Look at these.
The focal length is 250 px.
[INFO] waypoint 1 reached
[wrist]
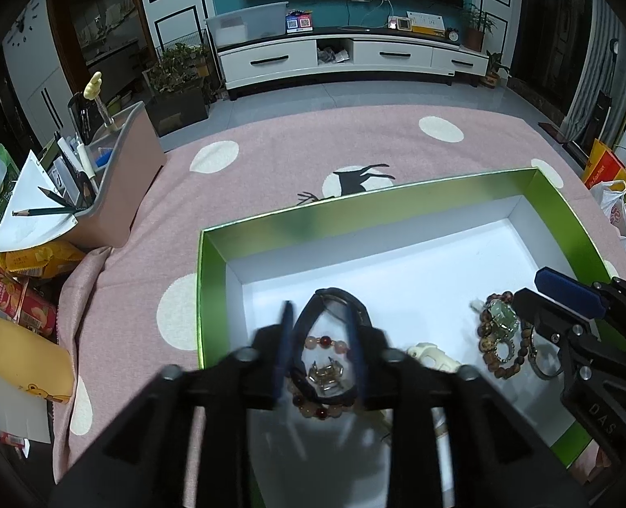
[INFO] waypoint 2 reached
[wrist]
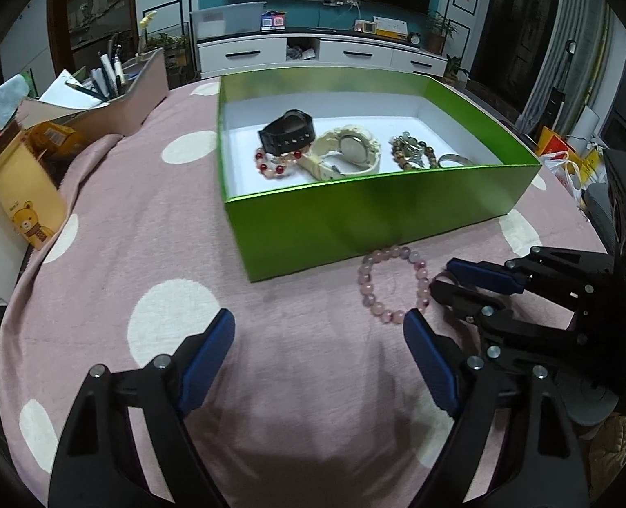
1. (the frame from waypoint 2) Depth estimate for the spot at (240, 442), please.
10.4 centimetres
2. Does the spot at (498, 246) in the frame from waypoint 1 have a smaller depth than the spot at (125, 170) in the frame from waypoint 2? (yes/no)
Yes
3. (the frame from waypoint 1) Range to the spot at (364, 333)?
9.6 centimetres
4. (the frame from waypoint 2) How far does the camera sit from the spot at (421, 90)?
27.4 centimetres
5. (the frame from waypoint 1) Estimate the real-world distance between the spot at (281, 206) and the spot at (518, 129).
47.5 centimetres
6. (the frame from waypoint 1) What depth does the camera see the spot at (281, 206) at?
23.9 centimetres
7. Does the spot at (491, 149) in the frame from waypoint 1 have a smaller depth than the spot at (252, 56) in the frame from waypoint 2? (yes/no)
Yes
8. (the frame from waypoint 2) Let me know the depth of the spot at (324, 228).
13.3 centimetres
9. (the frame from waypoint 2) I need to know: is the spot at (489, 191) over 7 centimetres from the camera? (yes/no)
Yes
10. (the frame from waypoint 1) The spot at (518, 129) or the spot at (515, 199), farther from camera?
The spot at (518, 129)
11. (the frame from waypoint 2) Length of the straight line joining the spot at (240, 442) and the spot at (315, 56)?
201.8 centimetres
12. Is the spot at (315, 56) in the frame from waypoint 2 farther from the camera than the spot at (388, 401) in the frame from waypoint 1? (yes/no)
Yes
